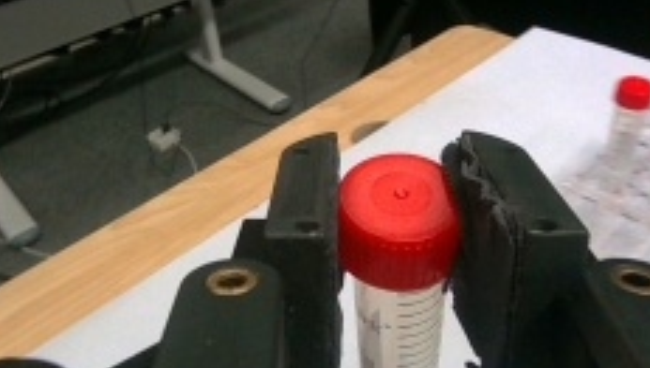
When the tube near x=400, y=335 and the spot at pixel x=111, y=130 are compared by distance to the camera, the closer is the tube near x=400, y=335.
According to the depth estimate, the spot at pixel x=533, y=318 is 7.5 cm from the camera.
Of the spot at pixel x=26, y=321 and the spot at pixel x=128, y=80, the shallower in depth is the spot at pixel x=26, y=321.
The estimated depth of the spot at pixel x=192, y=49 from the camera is 207.3 cm.
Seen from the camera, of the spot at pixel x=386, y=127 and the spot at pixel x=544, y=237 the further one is the spot at pixel x=386, y=127.
